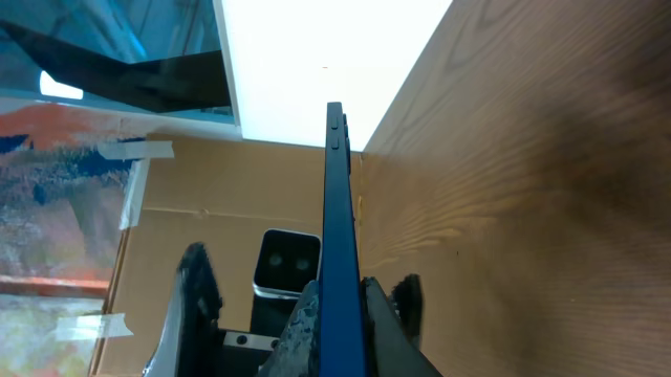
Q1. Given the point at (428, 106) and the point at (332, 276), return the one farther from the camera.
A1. The point at (428, 106).

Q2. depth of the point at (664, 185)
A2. Approx. 20.1 cm.

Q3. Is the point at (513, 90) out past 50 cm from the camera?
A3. No.

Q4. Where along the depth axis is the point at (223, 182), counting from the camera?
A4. Approx. 87.3 cm.

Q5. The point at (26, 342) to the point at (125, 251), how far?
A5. Approx. 25.3 cm.

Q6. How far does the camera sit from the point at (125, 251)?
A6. Approx. 79.1 cm.

